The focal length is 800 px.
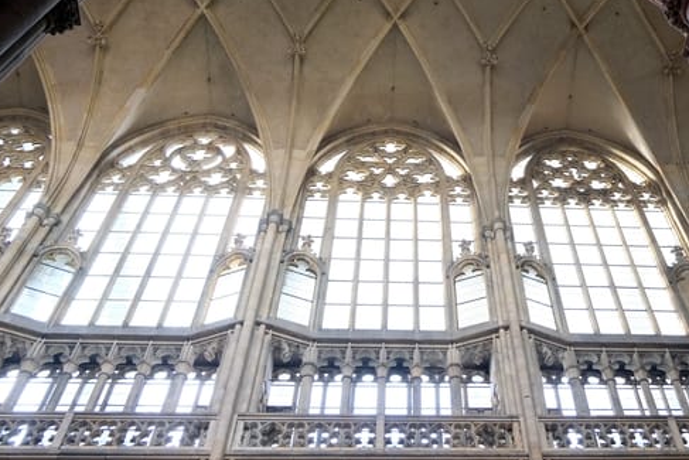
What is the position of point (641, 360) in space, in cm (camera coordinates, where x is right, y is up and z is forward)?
(405, -179, 1064)

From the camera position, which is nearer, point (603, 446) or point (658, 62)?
point (603, 446)

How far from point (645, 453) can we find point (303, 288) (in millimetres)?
5550

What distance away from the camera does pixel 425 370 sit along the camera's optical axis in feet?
35.5

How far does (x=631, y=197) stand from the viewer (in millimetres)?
14335

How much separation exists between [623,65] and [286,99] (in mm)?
6683

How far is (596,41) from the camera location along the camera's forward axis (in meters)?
15.1

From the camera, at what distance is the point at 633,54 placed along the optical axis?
15.1 meters

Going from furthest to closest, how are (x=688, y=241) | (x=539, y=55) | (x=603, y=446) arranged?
(x=539, y=55)
(x=688, y=241)
(x=603, y=446)

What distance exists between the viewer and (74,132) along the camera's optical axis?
49.6 feet

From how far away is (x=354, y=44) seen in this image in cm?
1558

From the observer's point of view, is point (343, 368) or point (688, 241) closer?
point (343, 368)

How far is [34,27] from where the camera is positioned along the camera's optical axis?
22.2ft

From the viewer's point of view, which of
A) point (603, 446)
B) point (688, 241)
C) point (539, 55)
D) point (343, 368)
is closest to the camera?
point (603, 446)

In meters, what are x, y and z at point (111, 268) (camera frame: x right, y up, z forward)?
(-3.47, -0.54, 12.99)

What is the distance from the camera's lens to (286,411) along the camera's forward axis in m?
10.3

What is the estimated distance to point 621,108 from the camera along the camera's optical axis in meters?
15.1

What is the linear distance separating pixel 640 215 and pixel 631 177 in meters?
1.25

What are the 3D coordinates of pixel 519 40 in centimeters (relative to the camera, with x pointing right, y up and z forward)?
(347, 376, 1533)

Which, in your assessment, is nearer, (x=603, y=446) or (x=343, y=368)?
(x=603, y=446)

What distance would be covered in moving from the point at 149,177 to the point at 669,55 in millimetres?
10185

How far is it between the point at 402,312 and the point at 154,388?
137 inches

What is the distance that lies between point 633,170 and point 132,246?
30.0 feet
